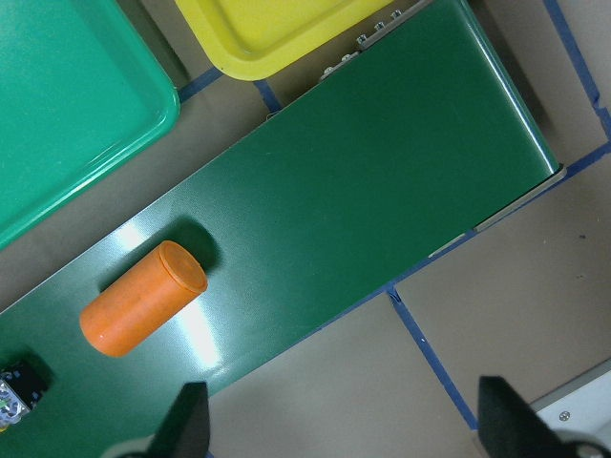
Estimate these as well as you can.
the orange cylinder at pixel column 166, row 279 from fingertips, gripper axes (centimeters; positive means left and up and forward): +11, +1, +15
